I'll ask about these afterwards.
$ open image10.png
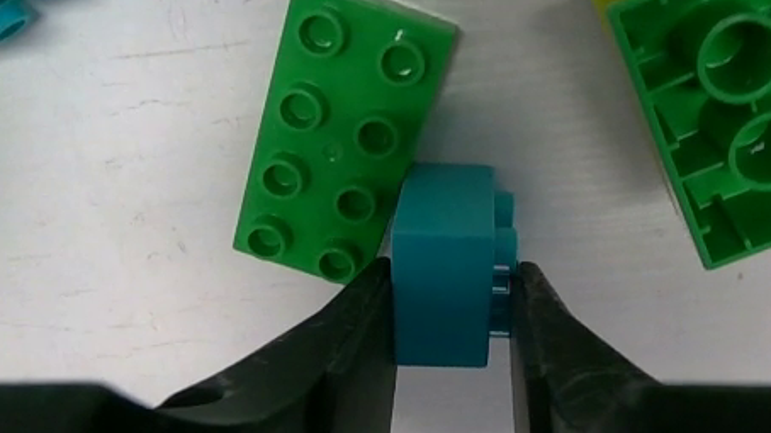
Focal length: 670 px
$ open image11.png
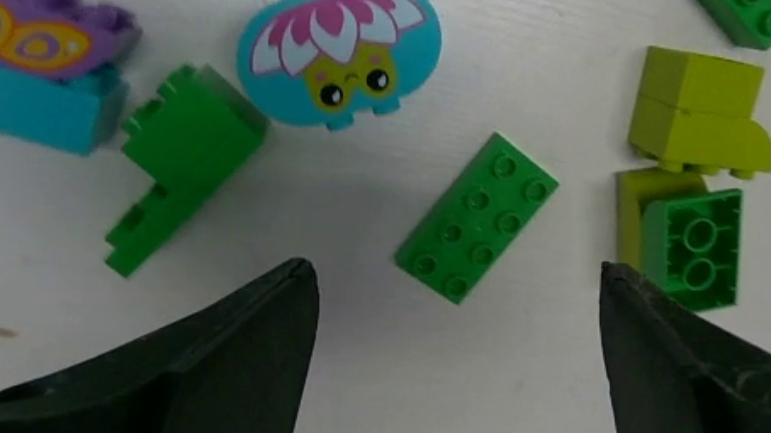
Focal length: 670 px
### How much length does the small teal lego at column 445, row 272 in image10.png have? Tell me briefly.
Estimated 4.3 cm.

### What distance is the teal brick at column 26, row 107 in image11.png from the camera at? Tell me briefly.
Roughly 18.9 cm.

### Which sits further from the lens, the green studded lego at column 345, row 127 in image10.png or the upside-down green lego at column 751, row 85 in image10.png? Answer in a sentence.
The green studded lego is further away.

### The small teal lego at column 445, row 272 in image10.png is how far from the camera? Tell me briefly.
12.7 cm, roughly.

